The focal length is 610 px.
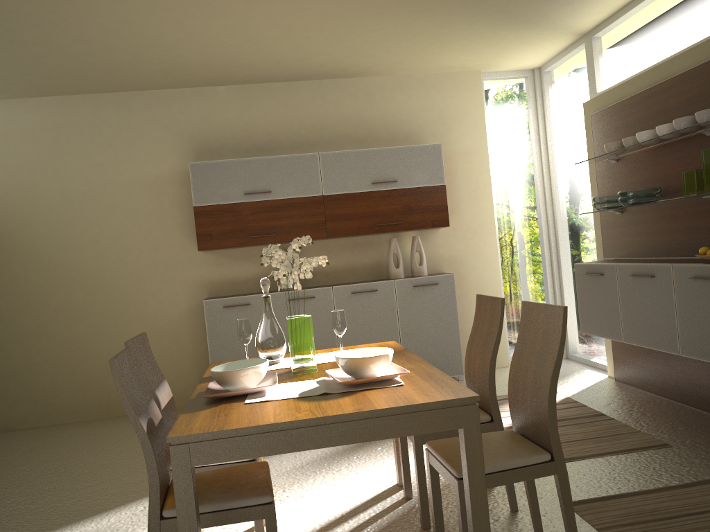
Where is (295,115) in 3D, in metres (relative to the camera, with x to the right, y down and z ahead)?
(-0.57, -1.45, 5.90)

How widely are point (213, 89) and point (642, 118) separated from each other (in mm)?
3718

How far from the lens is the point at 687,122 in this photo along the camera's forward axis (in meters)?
3.72

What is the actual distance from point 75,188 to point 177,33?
2012 mm

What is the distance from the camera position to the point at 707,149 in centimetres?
355

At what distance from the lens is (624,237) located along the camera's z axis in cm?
485

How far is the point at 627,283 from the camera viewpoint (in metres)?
4.26

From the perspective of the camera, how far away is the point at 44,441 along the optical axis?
16.7 ft

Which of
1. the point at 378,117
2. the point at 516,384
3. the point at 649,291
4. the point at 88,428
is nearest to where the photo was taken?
the point at 516,384

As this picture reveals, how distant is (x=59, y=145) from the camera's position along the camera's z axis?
18.4 feet

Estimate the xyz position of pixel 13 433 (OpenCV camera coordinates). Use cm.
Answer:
(-304, 150, 547)

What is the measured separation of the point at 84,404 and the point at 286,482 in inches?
115

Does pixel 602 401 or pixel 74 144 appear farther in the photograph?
pixel 74 144

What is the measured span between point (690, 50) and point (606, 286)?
1676 mm

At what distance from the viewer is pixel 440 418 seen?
6.57ft

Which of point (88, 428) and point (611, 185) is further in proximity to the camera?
point (88, 428)

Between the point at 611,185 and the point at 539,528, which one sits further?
the point at 611,185

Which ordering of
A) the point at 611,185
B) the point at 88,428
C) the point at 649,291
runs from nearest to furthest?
1. the point at 649,291
2. the point at 611,185
3. the point at 88,428

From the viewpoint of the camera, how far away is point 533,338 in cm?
252

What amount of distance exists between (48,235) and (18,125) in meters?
1.02

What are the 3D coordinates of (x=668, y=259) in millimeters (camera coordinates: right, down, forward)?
(2171, -46, 4264)

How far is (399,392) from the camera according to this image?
2170 mm

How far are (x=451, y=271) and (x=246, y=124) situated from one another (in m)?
2.45
